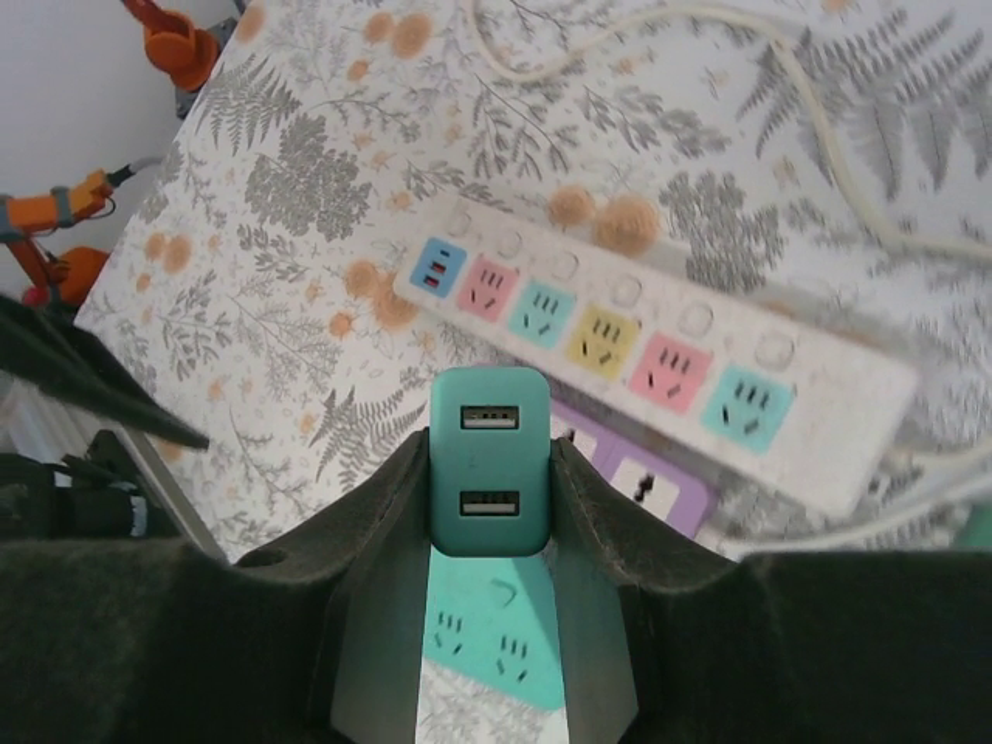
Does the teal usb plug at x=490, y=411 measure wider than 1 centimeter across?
yes

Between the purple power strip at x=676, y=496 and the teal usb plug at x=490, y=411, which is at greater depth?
the purple power strip

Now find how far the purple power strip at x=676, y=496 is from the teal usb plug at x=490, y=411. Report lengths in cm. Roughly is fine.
approx. 21 centimeters

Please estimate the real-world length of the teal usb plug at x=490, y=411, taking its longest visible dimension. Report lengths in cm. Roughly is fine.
approx. 4 centimeters

